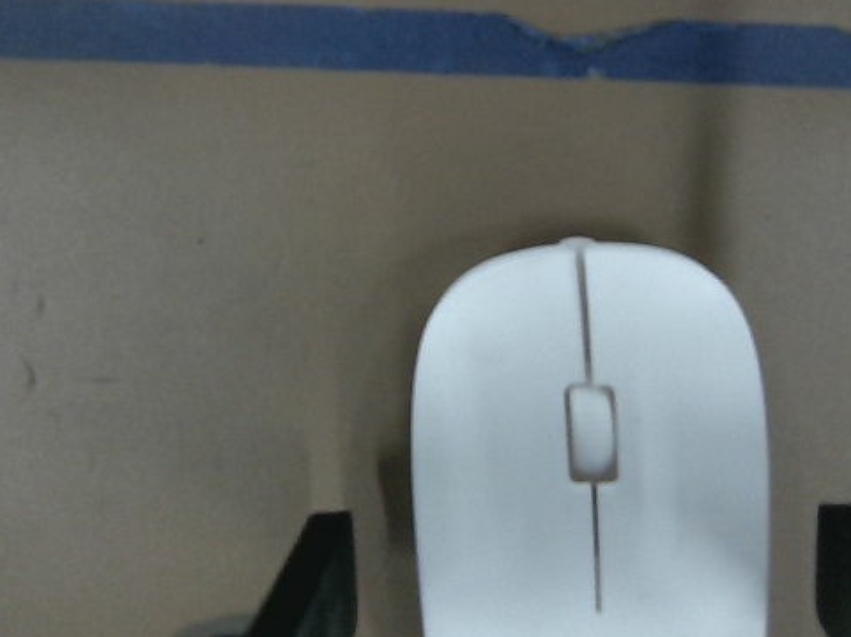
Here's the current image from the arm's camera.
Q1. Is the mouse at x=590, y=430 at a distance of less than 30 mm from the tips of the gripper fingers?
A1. No.

